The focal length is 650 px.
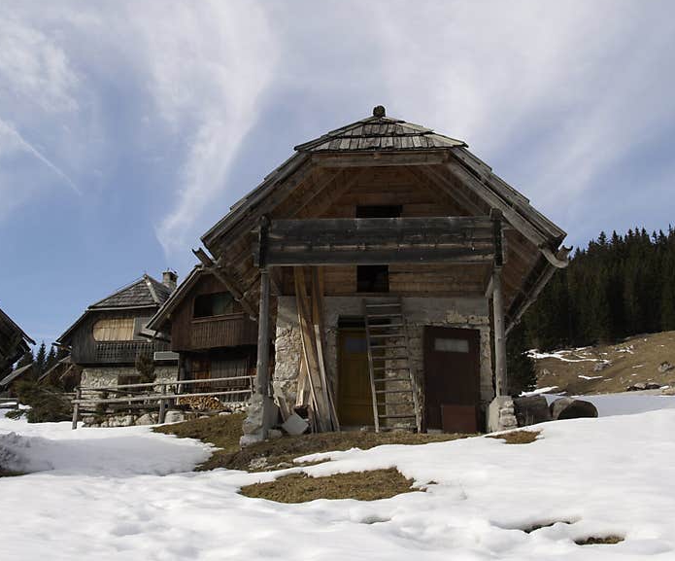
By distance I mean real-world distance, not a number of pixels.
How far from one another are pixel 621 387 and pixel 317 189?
30949mm

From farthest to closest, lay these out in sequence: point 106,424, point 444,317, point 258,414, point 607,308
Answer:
point 607,308 > point 106,424 > point 444,317 > point 258,414

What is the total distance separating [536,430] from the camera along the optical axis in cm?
967

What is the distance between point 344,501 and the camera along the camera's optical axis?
6.39 meters

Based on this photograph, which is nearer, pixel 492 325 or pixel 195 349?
pixel 492 325

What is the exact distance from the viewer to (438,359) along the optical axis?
45.5 ft

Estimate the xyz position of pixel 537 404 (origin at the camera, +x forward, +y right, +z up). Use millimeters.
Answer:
(12329, 3796, -2358)

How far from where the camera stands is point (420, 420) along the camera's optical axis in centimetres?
1353

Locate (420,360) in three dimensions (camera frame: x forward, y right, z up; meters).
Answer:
(14.08, 1.79, -1.73)

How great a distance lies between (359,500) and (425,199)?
9556mm

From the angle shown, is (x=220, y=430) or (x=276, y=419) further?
(x=220, y=430)

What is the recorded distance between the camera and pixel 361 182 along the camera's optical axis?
15236 mm

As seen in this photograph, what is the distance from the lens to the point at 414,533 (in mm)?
5074

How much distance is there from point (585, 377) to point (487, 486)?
45.2 m

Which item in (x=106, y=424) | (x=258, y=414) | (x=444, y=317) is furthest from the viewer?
(x=106, y=424)

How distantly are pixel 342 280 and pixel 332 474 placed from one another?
24.1 ft

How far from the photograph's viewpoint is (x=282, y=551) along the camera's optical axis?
439 centimetres

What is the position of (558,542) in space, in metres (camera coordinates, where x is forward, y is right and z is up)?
(4.72, 1.61, -1.90)

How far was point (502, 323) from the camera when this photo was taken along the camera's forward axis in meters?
12.4

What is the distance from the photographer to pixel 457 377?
45.4ft

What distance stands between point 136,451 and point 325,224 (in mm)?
5998

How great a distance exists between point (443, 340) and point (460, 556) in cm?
992

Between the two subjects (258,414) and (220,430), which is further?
(220,430)
